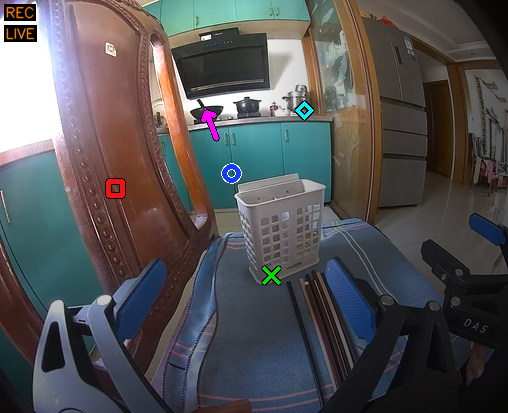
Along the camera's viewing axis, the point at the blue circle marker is 5 ft out.
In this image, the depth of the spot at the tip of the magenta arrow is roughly 5 ft.
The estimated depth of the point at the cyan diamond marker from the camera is 5 ft.
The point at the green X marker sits 1 ft from the camera.
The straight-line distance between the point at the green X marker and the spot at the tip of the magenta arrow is 5 ft.
